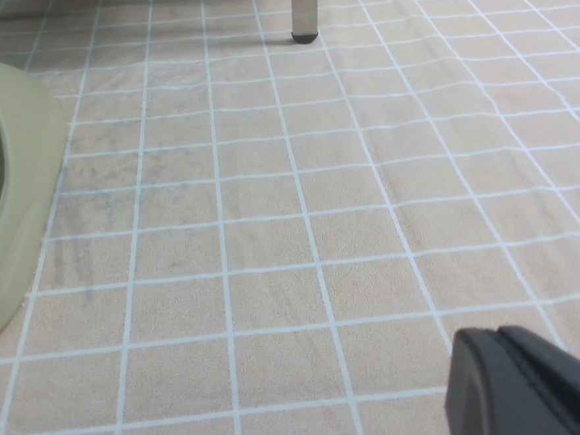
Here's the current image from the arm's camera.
Camera distance of pixel (0,184)?
=> Around 326 millimeters.
Any rack leg in view? Return a boolean.
=> True
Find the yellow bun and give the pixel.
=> No yellow bun visible.
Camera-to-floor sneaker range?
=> Not in frame.
Under 100 millimeters from the camera, pixel (199,297)? Return a boolean.
=> False
